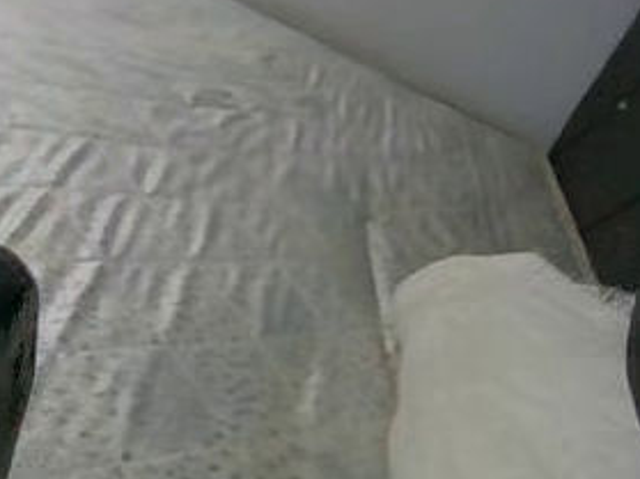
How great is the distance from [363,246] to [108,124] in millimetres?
295

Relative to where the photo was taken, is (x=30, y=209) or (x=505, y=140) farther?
(x=505, y=140)

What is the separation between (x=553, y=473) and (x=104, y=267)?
1.267 feet

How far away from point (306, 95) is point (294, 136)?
5.58 inches

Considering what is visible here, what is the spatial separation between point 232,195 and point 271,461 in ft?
1.18

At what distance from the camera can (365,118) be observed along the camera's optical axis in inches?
51.79

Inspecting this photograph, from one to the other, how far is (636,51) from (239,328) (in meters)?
0.90

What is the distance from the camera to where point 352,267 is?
0.95m

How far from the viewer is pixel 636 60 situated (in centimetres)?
139.0

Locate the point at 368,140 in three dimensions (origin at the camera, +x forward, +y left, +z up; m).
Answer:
(1.246, -0.064, 0.131)

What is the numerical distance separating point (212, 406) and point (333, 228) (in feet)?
1.21

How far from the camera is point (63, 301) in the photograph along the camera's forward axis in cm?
68.8

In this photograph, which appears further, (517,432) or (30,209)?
(30,209)

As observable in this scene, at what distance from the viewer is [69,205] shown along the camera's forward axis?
795mm

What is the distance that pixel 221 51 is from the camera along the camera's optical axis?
1.26 m

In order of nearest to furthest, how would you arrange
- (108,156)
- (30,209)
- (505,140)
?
1. (30,209)
2. (108,156)
3. (505,140)

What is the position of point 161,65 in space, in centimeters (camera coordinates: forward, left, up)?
(113.6, 19.2, 21.3)

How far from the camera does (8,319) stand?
0.289ft

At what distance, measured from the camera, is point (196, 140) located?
1.01m

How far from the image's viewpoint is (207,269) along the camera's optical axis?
2.686ft

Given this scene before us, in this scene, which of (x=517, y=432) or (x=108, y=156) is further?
(x=108, y=156)

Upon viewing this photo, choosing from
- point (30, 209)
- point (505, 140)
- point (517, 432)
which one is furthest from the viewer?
point (505, 140)

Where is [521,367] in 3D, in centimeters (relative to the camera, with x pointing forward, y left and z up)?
(64.2, -13.7, -8.7)
